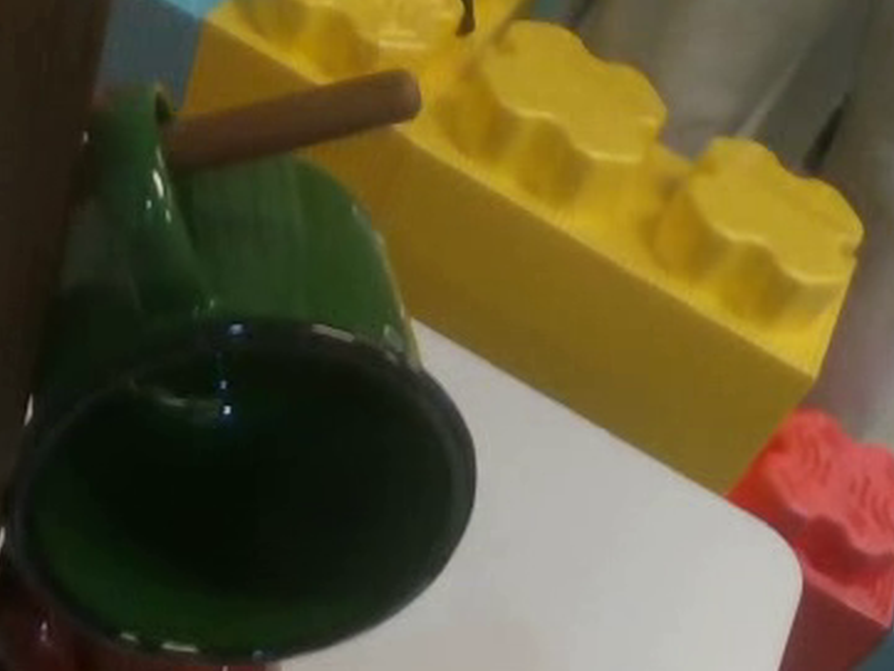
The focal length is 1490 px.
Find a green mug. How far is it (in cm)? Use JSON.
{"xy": [248, 471], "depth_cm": 34.9}
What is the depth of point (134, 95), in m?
0.267
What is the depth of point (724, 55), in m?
1.001
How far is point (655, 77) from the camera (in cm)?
102.2
